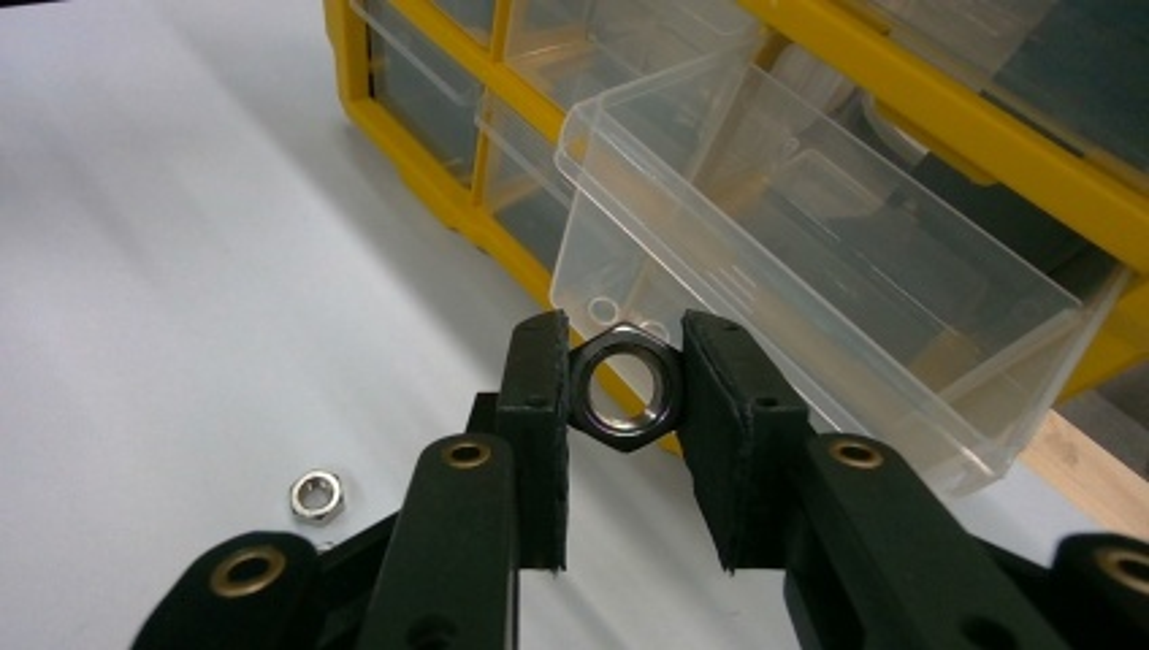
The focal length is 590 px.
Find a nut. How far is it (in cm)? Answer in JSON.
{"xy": [318, 491], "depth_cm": 26.3}
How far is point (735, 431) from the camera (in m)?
0.077
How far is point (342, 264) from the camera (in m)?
0.340
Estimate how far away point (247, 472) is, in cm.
26.2
